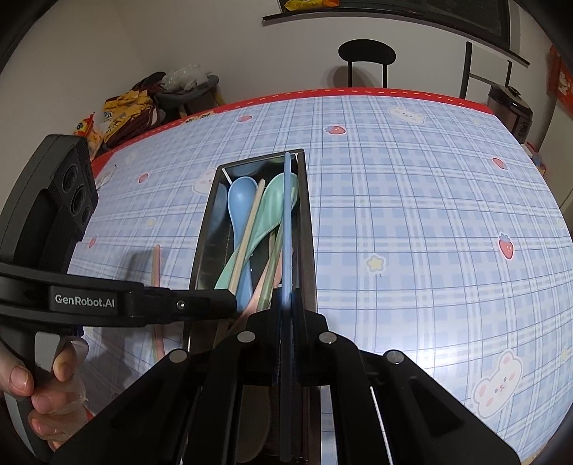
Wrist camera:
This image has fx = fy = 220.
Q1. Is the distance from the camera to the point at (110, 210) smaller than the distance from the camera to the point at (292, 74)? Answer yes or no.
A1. Yes.

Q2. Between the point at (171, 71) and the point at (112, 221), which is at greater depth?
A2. The point at (171, 71).

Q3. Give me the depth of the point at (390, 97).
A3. 32 centimeters.

